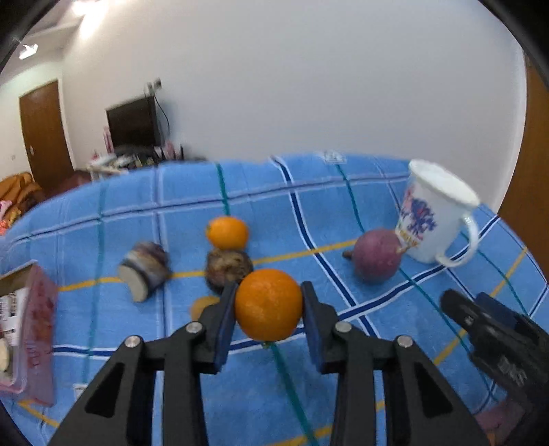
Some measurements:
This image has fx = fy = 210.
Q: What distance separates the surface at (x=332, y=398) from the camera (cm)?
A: 10.4 cm.
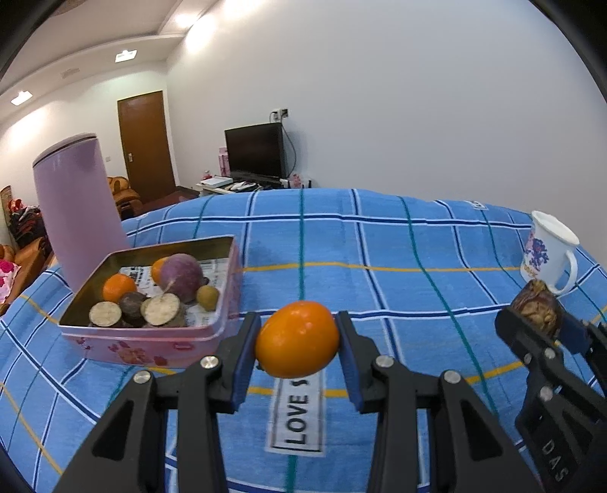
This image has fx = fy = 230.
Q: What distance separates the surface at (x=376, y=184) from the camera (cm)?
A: 133.0 cm.
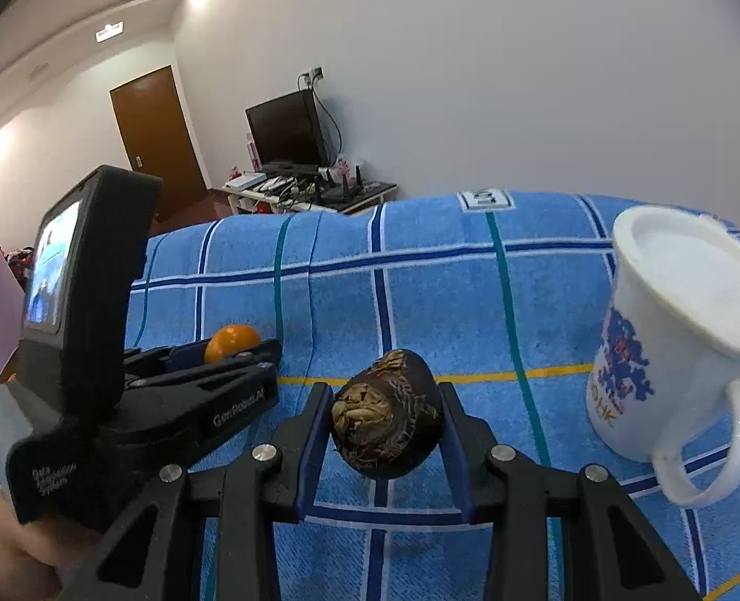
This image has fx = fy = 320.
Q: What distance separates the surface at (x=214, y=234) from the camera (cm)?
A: 25.7 cm.
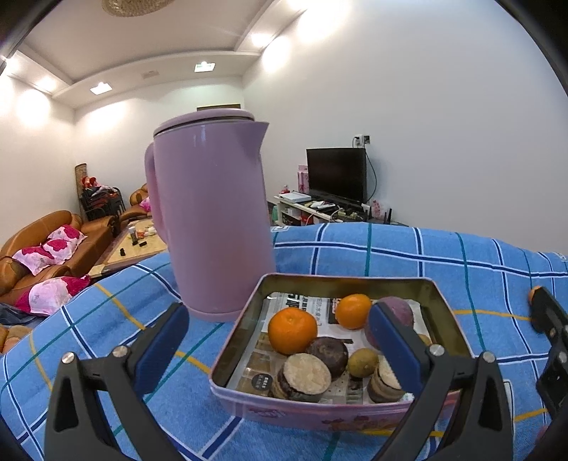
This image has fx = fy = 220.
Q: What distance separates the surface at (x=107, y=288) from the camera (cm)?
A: 24.9 cm.
